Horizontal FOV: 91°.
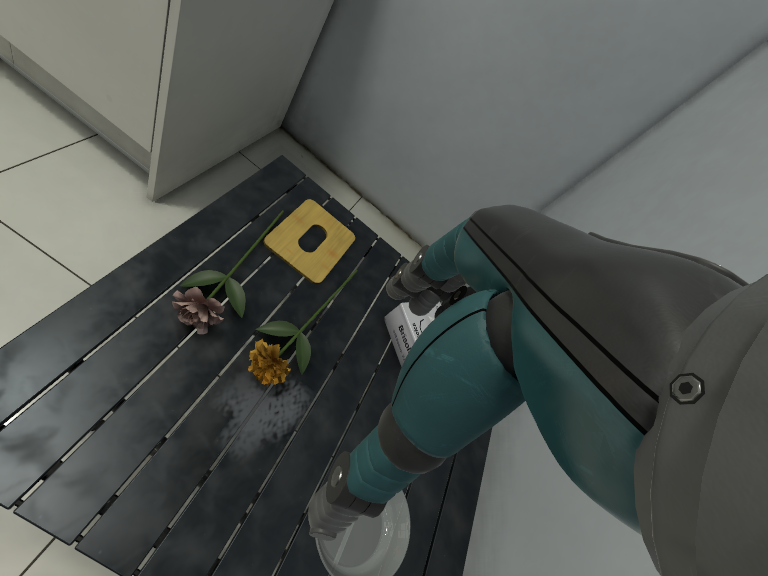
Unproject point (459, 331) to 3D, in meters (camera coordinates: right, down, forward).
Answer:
(0.018, 0.010, 0.090)

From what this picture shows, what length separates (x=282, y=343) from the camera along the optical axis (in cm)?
50.7

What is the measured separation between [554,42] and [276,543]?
1.141m

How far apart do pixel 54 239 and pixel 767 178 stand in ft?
4.201

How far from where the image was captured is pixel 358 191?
1.417m

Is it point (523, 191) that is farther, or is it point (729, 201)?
point (523, 191)

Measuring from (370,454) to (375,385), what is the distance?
44.7 centimetres

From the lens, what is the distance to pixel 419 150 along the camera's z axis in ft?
4.027

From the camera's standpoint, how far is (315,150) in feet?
4.511

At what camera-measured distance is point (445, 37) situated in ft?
3.296

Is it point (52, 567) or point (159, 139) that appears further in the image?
point (159, 139)

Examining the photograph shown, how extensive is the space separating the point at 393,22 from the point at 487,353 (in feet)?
3.914

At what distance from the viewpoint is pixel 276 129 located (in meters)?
1.347

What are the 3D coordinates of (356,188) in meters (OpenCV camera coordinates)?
(-0.102, -0.369, 1.412)

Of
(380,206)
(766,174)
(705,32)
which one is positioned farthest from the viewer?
(380,206)

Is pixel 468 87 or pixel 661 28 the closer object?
pixel 661 28

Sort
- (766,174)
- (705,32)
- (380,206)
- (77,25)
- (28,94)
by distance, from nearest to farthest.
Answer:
(766,174) → (77,25) → (705,32) → (28,94) → (380,206)

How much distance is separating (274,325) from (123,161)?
808 mm

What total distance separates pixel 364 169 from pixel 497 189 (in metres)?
0.464

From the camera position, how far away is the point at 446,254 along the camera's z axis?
155mm

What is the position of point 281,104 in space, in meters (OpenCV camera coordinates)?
(-0.333, -0.595, 1.235)

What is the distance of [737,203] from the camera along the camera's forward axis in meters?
0.565

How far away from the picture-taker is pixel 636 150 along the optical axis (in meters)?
0.943
